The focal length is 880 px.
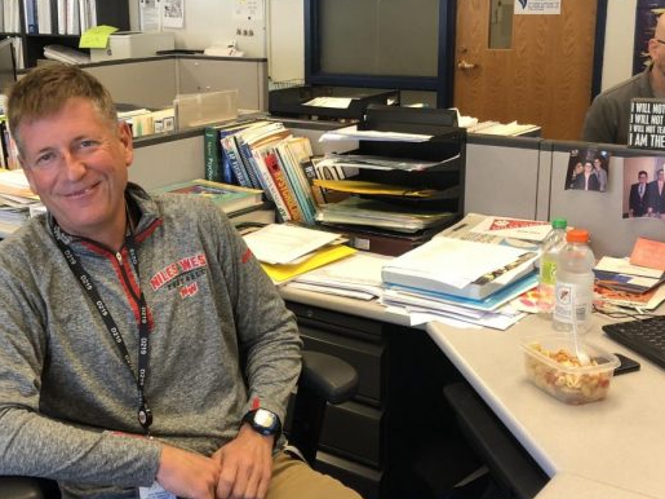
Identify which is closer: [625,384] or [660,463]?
[660,463]

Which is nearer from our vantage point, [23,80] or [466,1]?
[23,80]

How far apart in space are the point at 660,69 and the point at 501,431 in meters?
1.97

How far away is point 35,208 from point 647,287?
168 cm

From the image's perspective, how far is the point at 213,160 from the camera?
276cm

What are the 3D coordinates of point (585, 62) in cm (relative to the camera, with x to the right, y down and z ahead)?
(134, -99, 479)

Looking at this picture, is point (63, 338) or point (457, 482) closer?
point (63, 338)

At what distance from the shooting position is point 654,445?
1360mm

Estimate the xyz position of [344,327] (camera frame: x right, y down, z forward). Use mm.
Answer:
(25, 178, 2010)

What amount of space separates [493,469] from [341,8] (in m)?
4.36

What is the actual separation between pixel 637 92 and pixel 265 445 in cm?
220

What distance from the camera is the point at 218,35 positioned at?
5.95m

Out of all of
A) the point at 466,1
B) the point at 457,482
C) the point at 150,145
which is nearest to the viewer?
the point at 457,482

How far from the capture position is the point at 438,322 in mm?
1868

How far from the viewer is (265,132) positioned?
2.71m

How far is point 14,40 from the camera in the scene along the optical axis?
21.4 feet

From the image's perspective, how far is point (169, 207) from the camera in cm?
162

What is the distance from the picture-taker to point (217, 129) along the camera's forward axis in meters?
2.77

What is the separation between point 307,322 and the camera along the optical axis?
2063mm

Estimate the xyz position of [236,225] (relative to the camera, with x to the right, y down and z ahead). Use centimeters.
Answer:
(-27, -7, 245)

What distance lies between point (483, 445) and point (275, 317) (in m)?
0.44

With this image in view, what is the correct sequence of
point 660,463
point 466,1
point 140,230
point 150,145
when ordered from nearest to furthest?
point 660,463
point 140,230
point 150,145
point 466,1

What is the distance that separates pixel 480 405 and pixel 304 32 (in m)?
4.27
